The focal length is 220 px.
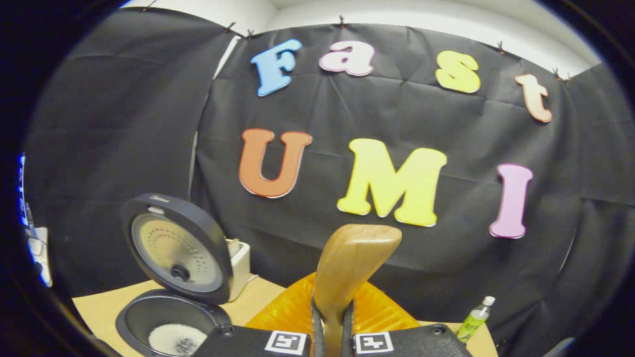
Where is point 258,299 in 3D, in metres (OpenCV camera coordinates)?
(-0.208, 0.455, 0.577)

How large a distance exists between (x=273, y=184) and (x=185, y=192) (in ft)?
1.498

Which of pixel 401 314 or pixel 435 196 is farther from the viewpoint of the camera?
pixel 435 196

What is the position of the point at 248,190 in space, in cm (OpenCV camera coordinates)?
(-29.3, 5.7, 86.4)

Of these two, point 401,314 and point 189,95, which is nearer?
point 401,314

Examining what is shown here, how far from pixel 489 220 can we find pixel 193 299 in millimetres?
924

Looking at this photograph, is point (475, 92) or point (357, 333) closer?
point (357, 333)

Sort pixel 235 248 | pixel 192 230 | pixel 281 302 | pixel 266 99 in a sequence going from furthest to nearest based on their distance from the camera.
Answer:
1. pixel 266 99
2. pixel 235 248
3. pixel 192 230
4. pixel 281 302

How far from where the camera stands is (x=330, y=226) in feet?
2.479

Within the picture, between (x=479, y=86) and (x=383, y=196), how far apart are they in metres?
0.725

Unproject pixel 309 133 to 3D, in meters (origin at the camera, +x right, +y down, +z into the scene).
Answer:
(-0.034, -0.203, 0.830)

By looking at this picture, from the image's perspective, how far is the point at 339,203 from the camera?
76.2 cm

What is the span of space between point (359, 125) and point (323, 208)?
0.386 meters

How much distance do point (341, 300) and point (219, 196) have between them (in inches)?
36.99

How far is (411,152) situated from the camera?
710 millimetres

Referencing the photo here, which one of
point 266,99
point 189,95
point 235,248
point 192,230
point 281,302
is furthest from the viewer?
point 266,99

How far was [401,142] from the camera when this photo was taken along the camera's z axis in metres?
0.727

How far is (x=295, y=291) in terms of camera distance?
10.9 cm

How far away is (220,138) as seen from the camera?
3.049 ft

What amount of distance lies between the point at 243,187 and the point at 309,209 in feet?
1.066

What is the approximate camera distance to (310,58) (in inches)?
34.25

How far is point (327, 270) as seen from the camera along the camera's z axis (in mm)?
88

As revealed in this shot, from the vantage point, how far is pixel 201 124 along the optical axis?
923 millimetres
